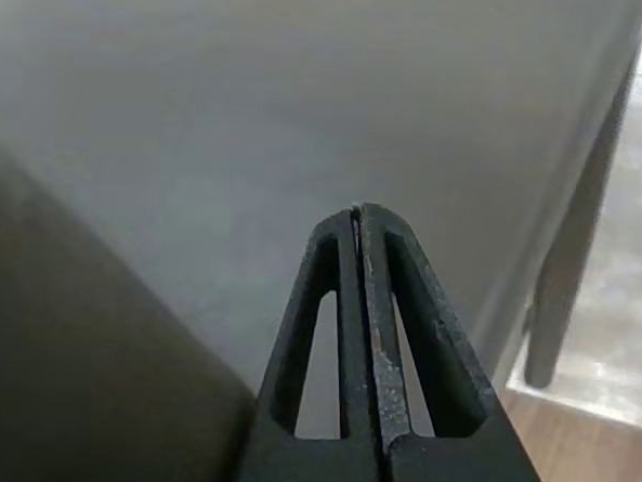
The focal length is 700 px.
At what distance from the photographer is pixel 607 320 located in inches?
34.74

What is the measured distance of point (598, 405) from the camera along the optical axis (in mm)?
815

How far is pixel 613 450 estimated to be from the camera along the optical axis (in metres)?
0.781

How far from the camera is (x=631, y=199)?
0.997 m

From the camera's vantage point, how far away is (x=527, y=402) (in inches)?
32.83
